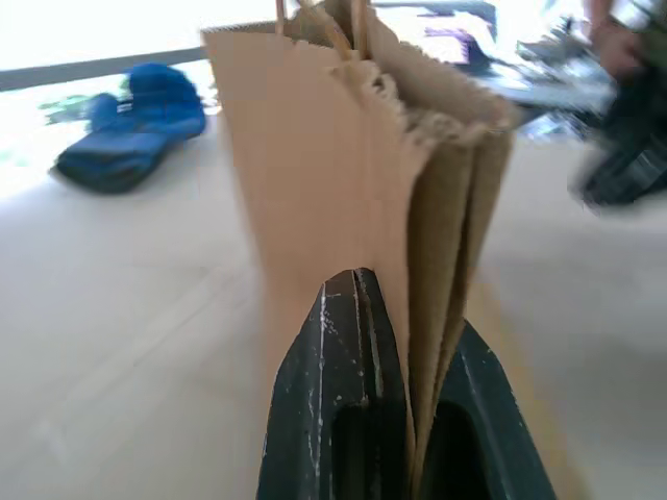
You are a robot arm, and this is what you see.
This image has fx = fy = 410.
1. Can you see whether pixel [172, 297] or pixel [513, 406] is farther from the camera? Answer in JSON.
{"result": "pixel [172, 297]"}
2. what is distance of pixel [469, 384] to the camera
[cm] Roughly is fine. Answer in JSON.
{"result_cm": 6}
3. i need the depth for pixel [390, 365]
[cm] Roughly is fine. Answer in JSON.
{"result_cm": 6}
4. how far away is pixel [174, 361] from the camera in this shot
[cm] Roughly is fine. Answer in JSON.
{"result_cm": 25}
